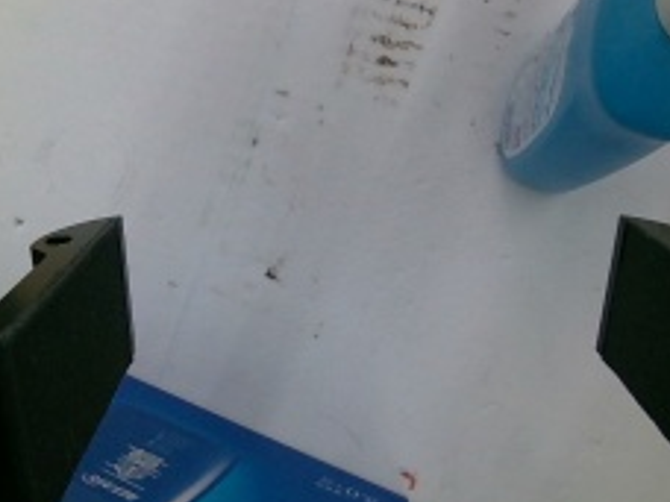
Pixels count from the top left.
Question: How far does the spot at 215,342 lie from the point of view of this shot (centimeters)? Leave out the unit.
Answer: 35.9

Question: Quick one: the spot at 215,236 or the spot at 271,500, which is farther out from the camera?
Answer: spot at 215,236

Question: distance from camera to the spot at 166,435 (centimeters)? Leave out the unit.
Answer: 29.9

